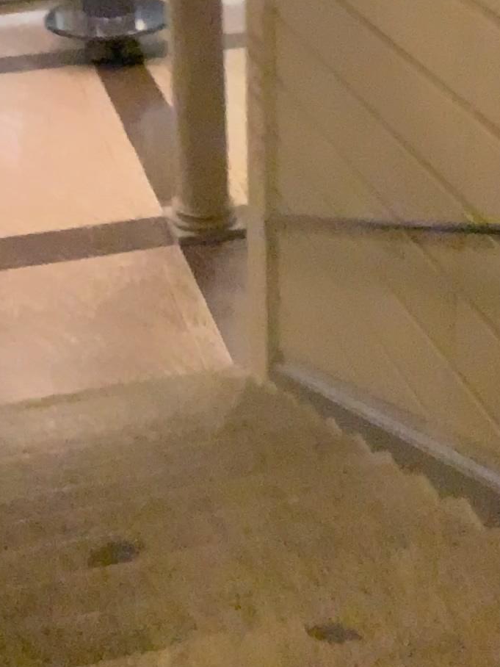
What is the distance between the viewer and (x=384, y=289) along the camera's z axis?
444 centimetres

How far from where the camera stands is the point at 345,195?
15.3 ft

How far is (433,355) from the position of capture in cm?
409

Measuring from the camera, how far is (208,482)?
4503 mm

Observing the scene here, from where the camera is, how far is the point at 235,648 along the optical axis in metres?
2.97

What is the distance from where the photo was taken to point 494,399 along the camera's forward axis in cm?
367

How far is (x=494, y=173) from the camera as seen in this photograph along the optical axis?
3394mm

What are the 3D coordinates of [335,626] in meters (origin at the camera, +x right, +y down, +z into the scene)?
(0.22, 0.74, 3.03)

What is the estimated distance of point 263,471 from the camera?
458cm

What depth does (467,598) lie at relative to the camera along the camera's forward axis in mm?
3095
